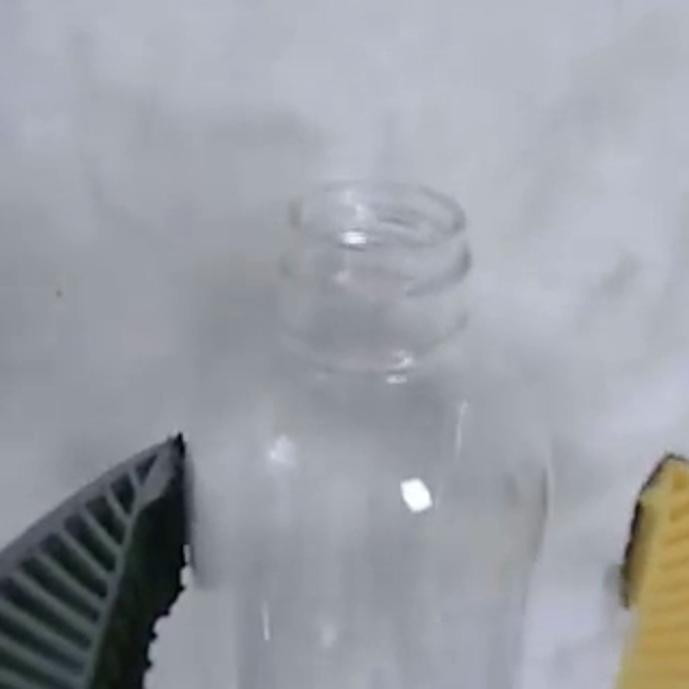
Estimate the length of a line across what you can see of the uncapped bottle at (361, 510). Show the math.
Real size ≈ 5.0 cm
Edge pixels: (199, 510), (545, 510)
Size in the image = 545 - 199 = 346 px
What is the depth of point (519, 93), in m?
0.116
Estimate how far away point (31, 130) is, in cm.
11.8
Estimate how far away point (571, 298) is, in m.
0.129
